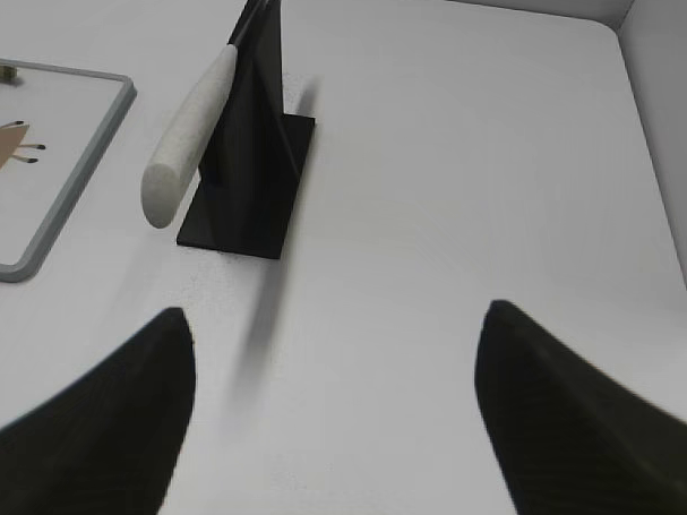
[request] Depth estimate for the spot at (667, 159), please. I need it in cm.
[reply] The depth is 49.3 centimeters.
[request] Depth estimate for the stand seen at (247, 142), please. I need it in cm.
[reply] The depth is 37.9 centimeters.
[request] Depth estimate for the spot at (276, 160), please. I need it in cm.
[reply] The depth is 43.7 centimeters.
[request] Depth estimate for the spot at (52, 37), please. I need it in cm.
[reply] The depth is 54.6 centimeters.
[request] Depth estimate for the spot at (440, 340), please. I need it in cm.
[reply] The depth is 38.7 centimeters.
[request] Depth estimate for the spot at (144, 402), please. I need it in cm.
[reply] The depth is 9.2 centimeters.
